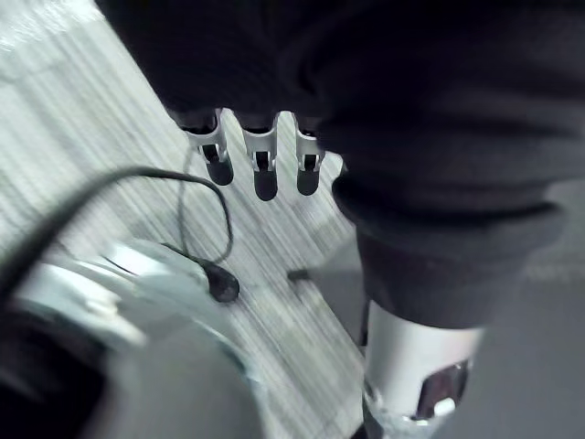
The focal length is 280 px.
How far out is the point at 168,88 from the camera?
8.2 cm

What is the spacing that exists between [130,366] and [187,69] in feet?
0.408

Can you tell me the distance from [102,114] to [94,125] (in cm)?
2.5

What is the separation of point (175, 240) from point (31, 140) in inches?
11.29

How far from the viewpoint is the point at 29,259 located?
0.084 meters

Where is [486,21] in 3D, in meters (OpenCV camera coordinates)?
(0.026, -0.029, 0.038)

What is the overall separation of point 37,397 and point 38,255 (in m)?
0.059

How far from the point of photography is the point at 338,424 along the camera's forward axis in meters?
0.663

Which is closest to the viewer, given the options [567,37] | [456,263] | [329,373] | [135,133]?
[567,37]

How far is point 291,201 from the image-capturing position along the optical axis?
641 mm

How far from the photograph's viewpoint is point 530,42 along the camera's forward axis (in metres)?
0.039

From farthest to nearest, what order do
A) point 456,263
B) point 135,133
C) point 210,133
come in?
point 135,133
point 210,133
point 456,263

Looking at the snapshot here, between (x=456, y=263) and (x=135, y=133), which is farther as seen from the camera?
(x=135, y=133)

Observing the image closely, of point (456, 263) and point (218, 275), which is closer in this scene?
point (456, 263)

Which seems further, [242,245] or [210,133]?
[242,245]

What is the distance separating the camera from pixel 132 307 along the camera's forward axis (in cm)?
14.9

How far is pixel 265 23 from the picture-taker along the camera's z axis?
0.180ft

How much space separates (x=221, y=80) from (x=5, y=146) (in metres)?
0.617

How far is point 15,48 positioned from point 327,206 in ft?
2.128

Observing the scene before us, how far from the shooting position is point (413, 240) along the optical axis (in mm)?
61

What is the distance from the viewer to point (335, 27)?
1.94 inches

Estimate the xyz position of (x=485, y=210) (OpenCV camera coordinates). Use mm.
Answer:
(38, -4, 56)

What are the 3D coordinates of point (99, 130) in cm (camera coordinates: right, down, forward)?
(-36.8, -18.5, 50.8)
